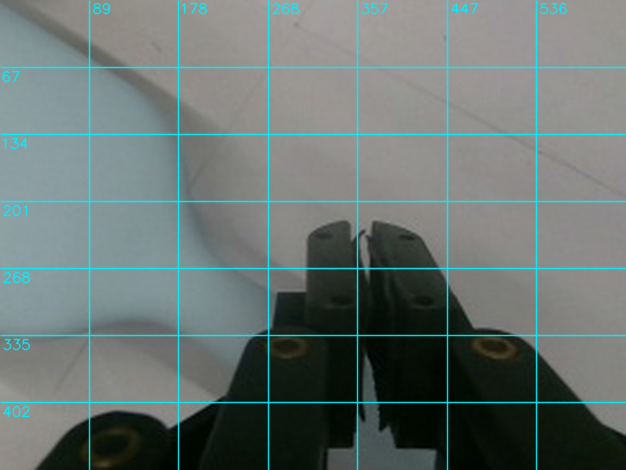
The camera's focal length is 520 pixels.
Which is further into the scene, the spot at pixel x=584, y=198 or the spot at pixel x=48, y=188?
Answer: the spot at pixel x=584, y=198
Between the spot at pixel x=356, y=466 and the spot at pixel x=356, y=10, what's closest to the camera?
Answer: the spot at pixel x=356, y=466
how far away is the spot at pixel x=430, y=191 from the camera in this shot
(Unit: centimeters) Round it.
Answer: ~16 centimetres
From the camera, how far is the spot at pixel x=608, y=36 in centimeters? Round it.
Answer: ~17 centimetres
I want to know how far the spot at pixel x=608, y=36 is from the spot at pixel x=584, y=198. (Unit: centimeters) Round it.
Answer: ~6 centimetres
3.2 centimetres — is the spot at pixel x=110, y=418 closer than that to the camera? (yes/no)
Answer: no
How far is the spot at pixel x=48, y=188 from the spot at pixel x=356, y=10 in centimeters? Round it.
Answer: ~11 centimetres
